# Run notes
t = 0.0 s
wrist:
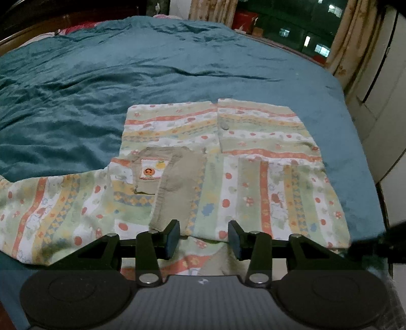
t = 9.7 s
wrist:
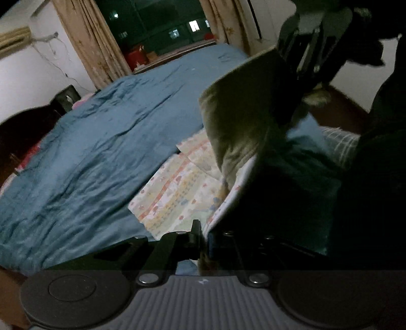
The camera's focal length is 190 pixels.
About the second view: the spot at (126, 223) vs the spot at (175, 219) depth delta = 5 cm
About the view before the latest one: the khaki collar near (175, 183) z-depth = 20 cm
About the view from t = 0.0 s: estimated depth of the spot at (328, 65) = 136 cm
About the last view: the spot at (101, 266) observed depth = 6 cm
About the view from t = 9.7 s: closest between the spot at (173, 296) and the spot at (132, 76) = The spot at (173, 296)
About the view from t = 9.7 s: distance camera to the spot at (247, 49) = 179 cm
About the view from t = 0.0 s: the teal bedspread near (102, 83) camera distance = 38 cm
